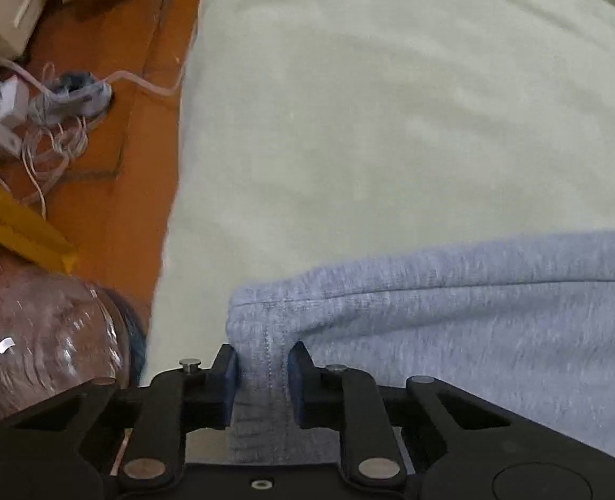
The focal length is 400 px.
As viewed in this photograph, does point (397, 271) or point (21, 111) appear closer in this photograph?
point (397, 271)

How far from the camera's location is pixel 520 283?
172mm

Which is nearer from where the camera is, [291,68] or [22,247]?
[291,68]

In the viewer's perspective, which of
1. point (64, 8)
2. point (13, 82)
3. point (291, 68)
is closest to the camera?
point (291, 68)

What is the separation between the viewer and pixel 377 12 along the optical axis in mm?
246

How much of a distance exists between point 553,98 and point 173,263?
27.4cm

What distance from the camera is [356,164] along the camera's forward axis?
217 millimetres

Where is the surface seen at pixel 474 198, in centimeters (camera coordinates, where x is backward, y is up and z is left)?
(-20.9, 2.9, -9.4)

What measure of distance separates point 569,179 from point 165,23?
103.3 centimetres

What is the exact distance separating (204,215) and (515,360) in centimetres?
18.5

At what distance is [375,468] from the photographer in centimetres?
6.1

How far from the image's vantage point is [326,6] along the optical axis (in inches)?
9.82

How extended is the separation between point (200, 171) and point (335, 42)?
124mm

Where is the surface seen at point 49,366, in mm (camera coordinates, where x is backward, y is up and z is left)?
(-409, -146, 322)

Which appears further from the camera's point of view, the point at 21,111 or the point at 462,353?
the point at 21,111

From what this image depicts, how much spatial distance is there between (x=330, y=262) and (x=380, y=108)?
0.099 m

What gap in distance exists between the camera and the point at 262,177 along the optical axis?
0.720 ft

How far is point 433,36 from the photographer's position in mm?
239

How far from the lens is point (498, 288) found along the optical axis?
0.563 ft

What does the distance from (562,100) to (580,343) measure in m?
0.164

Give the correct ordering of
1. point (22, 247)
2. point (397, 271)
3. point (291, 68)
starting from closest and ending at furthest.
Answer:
point (397, 271) < point (291, 68) < point (22, 247)

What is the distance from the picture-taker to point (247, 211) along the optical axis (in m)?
0.215

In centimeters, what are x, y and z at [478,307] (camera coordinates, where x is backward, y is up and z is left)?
(-17.3, -2.6, -8.0)
